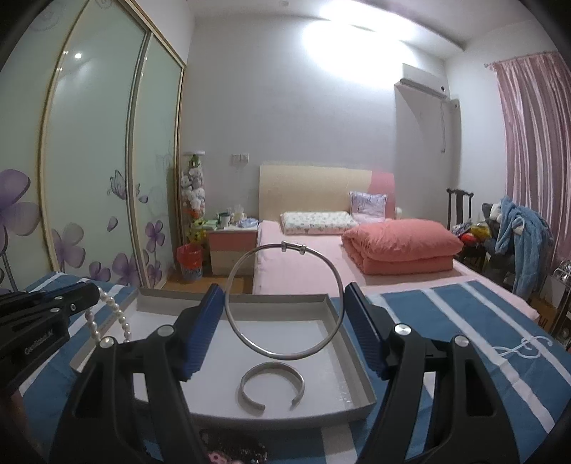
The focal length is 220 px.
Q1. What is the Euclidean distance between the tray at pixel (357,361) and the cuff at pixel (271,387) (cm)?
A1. approx. 10 cm

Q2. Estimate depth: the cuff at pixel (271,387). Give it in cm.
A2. approx. 19 cm

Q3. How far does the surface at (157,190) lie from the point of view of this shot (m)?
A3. approx. 1.65 m

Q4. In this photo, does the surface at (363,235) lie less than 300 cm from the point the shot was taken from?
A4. yes

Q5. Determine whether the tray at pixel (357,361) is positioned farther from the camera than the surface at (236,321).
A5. no

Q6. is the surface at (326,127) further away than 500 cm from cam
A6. no

